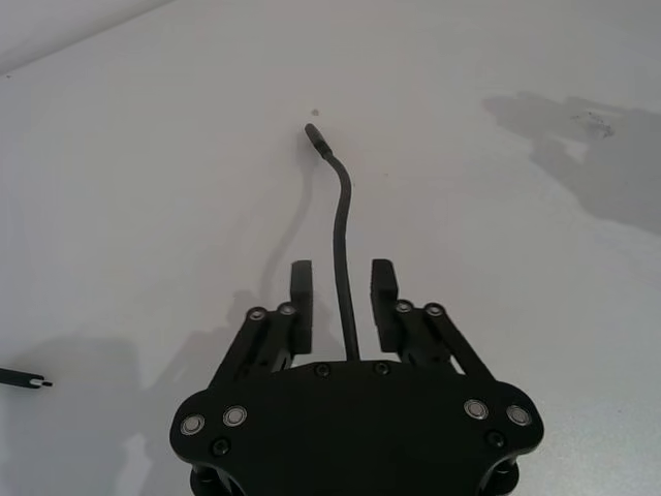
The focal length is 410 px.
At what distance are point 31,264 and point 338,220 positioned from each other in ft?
0.573

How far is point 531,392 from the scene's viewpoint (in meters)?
0.187

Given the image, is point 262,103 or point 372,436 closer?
point 372,436

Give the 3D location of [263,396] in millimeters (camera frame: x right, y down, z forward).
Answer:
(-17, 37, 104)

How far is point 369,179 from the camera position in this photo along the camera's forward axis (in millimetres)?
247

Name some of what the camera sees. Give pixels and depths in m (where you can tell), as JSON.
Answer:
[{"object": "tabletop", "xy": [496, 258], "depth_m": 0.219}, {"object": "cable", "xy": [341, 216]}, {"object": "plug", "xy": [315, 133], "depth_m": 0.259}]

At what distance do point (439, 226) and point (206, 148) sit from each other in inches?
6.11

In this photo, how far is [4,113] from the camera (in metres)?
0.285

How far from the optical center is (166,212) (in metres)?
0.240

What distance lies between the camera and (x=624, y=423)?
17.9 cm

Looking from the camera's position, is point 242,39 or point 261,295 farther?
point 242,39

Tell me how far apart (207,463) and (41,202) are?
0.758ft

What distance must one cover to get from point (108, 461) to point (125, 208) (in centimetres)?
13.8

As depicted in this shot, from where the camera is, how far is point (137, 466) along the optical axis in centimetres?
17.8

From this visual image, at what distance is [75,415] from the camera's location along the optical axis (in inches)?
7.42

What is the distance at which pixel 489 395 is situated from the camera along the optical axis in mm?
104

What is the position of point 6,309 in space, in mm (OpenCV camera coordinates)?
(-173, 30, 215)

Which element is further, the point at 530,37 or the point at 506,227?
the point at 530,37
